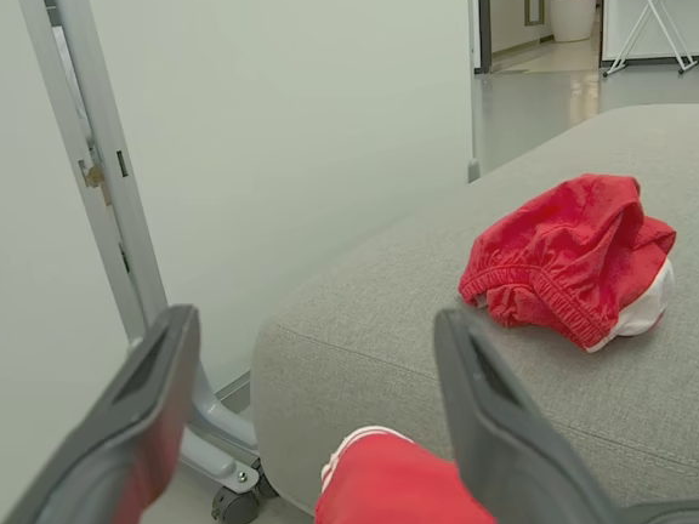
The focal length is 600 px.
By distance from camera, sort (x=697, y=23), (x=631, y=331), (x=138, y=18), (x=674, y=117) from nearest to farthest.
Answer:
(x=631, y=331)
(x=138, y=18)
(x=674, y=117)
(x=697, y=23)

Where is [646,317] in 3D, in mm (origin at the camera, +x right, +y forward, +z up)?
(219, 456, -41)

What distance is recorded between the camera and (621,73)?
3.807 metres

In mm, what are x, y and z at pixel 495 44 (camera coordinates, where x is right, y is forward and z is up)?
(1070, 4582, 1605)

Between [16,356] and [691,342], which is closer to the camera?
[691,342]

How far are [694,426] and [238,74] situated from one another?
753 millimetres

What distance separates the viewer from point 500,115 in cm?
324.6

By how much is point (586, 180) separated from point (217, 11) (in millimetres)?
615

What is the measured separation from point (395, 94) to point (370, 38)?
12.8cm

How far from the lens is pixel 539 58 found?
4.578m

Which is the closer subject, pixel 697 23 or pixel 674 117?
pixel 674 117

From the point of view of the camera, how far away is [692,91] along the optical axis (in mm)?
3145

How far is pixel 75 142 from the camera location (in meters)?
0.733

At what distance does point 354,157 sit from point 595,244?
0.748 m

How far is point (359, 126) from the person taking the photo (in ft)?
3.786

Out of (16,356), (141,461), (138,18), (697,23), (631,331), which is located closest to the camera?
(141,461)

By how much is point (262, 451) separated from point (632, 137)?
76.8 centimetres

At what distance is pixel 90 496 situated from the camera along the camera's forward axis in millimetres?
66

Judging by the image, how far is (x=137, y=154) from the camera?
796 mm

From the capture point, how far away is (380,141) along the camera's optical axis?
1.210 meters

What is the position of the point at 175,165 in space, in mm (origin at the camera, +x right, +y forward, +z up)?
(-249, 845, 139)

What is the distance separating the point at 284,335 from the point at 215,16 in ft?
1.669

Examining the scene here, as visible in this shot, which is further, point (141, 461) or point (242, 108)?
point (242, 108)
